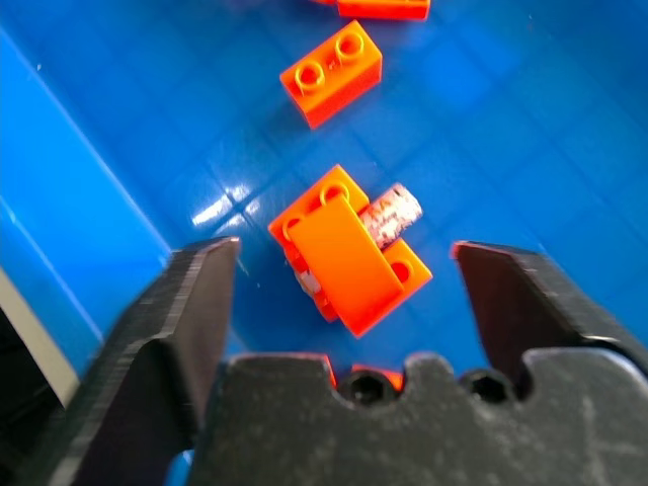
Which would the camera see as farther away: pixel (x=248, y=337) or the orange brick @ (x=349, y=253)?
Pixel (x=248, y=337).
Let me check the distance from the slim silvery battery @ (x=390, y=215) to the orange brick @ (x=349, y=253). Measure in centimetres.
~2 centimetres
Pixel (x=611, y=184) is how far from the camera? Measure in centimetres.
Roughly 14 centimetres.
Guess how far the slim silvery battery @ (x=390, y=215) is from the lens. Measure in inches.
I'd estimate 5 inches.
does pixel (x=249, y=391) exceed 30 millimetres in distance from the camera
Yes
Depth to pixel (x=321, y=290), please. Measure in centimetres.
Pixel (x=321, y=290) sits about 13 centimetres away.
